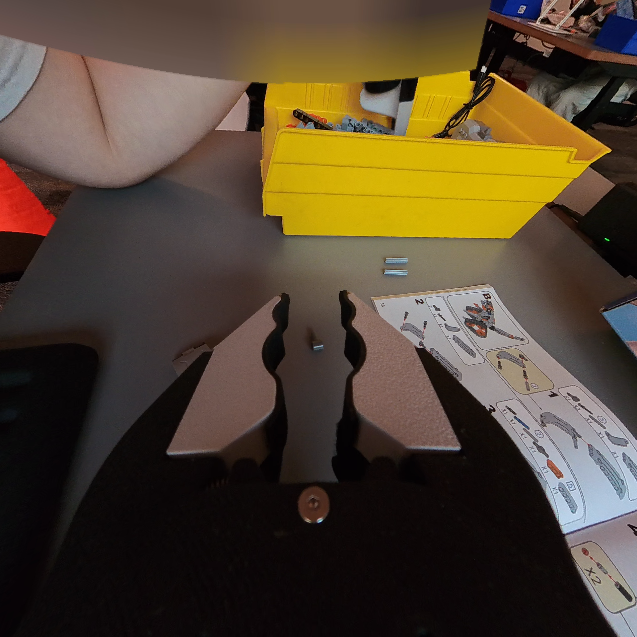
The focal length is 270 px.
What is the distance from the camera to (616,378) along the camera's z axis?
8.49 inches

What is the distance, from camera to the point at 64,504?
0.14 metres

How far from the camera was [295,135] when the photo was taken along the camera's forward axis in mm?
191

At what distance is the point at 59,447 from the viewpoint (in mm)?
140

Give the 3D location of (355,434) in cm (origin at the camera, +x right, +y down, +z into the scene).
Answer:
(1.0, 3.2, 7.3)

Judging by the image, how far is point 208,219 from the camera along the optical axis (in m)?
0.28

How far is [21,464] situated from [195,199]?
0.26 meters

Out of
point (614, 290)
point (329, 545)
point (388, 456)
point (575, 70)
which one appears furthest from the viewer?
point (575, 70)

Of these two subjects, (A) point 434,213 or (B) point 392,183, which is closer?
(B) point 392,183

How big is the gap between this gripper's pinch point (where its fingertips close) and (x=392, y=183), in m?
0.15

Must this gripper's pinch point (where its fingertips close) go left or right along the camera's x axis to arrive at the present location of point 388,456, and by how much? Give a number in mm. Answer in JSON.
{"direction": "right", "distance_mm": 19}

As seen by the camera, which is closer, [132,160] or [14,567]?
[14,567]

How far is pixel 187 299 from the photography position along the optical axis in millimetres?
219

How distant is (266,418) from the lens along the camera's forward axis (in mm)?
70

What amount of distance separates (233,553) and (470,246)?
33.8 centimetres

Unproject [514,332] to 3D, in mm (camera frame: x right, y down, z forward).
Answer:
(169, 12, 230)

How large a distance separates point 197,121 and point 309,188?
0.13m

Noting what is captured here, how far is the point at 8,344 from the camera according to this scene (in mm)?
181

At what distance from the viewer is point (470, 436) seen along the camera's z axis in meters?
0.07

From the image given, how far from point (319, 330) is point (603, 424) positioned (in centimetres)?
19.9

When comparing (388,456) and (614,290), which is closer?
(388,456)

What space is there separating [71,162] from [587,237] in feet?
1.87

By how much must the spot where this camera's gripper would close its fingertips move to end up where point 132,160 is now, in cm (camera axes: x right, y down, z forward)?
(-17.7, -13.9, 10.4)

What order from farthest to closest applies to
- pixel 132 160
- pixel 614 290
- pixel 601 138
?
1. pixel 601 138
2. pixel 614 290
3. pixel 132 160

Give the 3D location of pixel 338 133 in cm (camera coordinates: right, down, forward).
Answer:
(1.4, -13.2, 19.1)

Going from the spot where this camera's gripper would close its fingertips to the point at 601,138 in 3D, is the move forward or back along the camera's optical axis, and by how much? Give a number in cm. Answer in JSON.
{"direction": "forward", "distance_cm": 251.3}

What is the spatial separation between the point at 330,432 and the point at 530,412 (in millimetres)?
134
